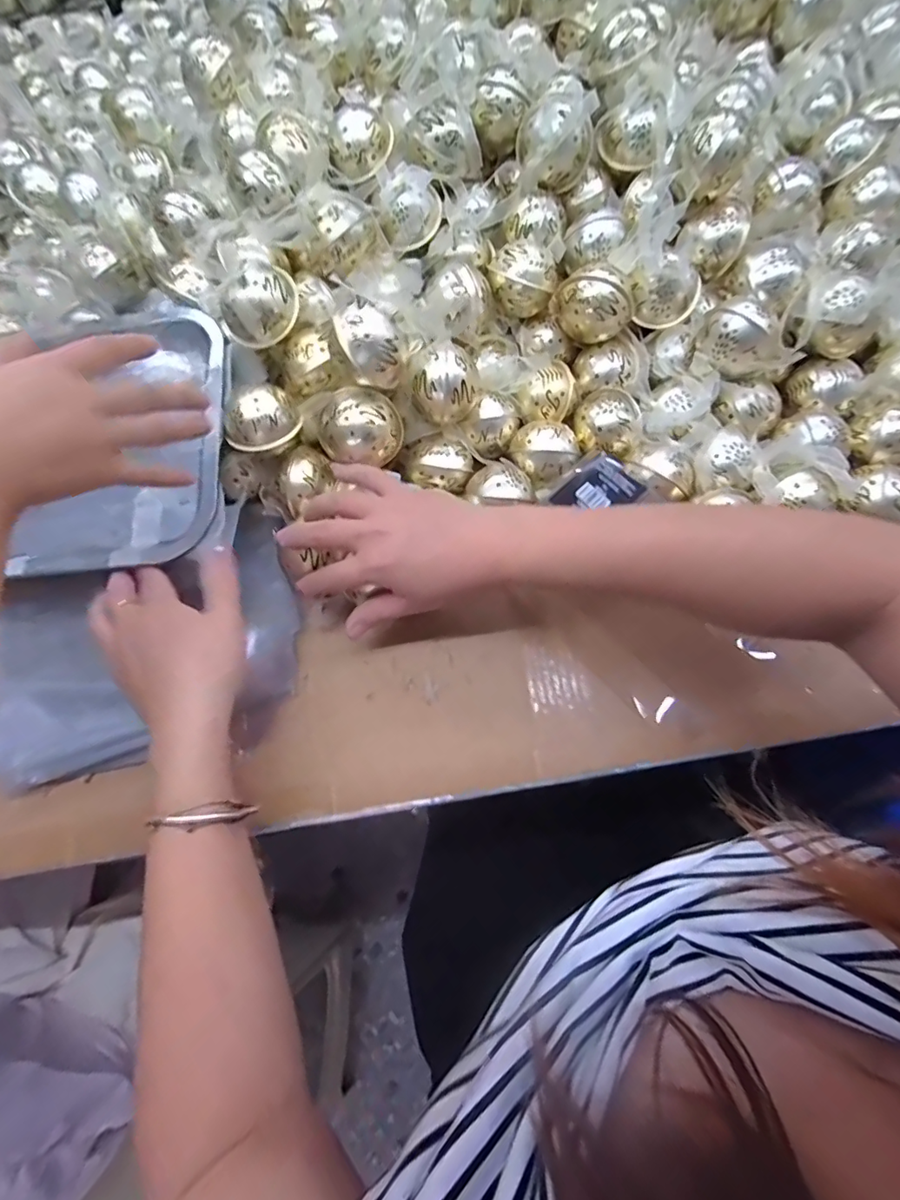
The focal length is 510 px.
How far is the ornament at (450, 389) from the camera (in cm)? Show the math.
Opposite edges: (445, 340), (445, 426)
Real size ~ 6.4 cm
Apparent size = 426 - 340 = 86 px
Depth = focal length * real size / apparent size = 510 * 6.4 / 86 = 38.0 cm
